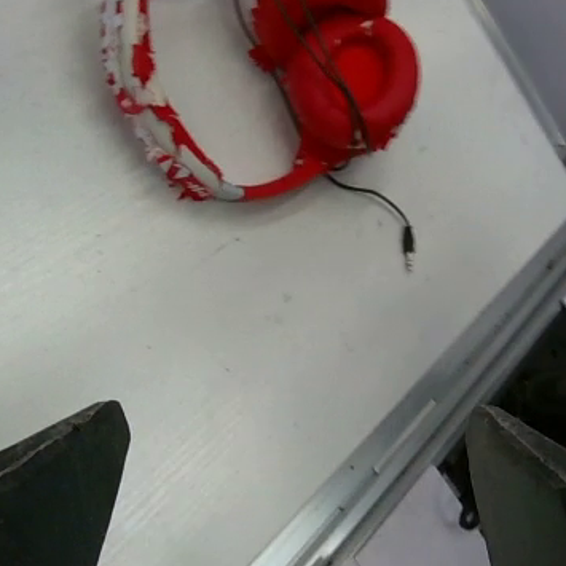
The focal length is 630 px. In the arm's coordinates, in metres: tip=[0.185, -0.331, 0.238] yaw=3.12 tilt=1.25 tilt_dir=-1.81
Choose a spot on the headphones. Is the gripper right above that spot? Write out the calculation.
Headphones: at (329, 56)
Going straight down, the gripper lands at: (78, 484)
Error right in the image ≈ 0.101 m
Error up in the image ≈ 0.258 m
Image right, in the arm's axes = (cos(yaw), sin(yaw)) = (cos(3.12), sin(3.12)) = (-1.000, 0.022)
Image up, in the arm's axes = (-sin(yaw), cos(yaw)) = (-0.022, -1.000)
Move = error right × image right + error up × image up = 0.101 × (-1.000, 0.022) + 0.258 × (-0.022, -1.000) = (-0.107, -0.256) m
Target = tip + move = (0.185, -0.331) + (-0.107, -0.256) = (0.078, -0.587) m
Distance to move = √((-0.107)² + (-0.256)²) = 0.277 m
Lined up (within 0.02 m)? 0.277 ≥ 0.02, so no
